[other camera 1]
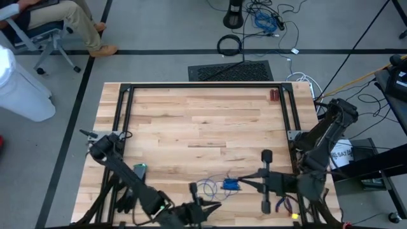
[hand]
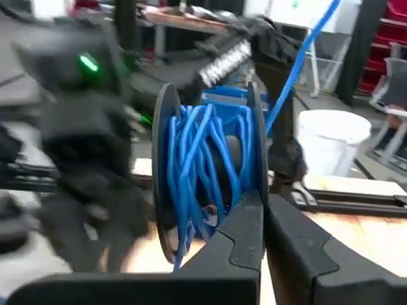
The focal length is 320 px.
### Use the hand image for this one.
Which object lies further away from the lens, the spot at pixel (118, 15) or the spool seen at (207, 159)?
the spot at pixel (118, 15)

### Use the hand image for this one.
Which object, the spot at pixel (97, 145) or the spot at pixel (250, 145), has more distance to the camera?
the spot at pixel (97, 145)

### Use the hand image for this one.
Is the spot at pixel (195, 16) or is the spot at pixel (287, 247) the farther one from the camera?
the spot at pixel (195, 16)

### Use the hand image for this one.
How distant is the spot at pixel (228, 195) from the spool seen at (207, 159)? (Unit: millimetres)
15 mm

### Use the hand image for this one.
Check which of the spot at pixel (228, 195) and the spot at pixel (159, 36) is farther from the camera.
the spot at pixel (159, 36)

